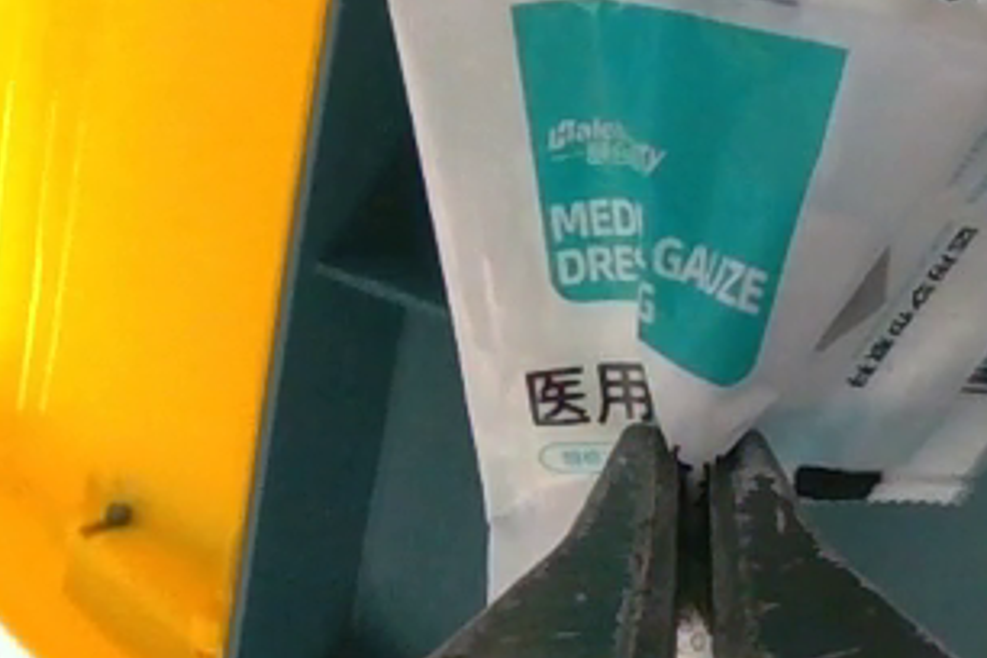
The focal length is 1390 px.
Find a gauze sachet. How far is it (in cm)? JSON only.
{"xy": [688, 95], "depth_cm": 12.6}
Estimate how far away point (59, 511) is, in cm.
32.1
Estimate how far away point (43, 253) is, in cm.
32.9
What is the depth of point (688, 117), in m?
0.126
